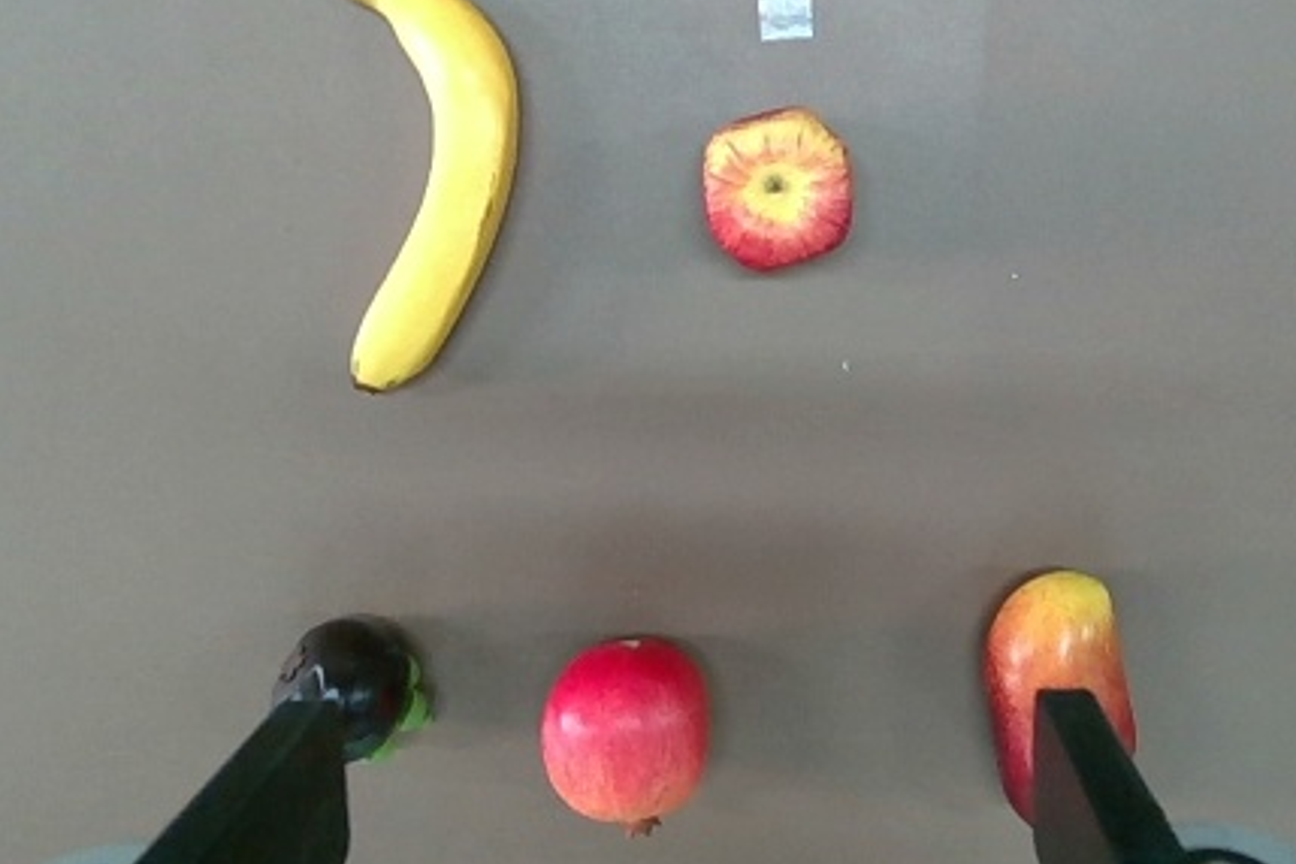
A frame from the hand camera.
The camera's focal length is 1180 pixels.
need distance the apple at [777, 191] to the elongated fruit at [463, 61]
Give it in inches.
About 5.9 in.
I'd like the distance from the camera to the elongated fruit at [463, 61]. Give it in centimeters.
About 50.6 cm.
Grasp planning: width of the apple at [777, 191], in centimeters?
About 6.3 cm.
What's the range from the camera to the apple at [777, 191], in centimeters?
About 48.3 cm.
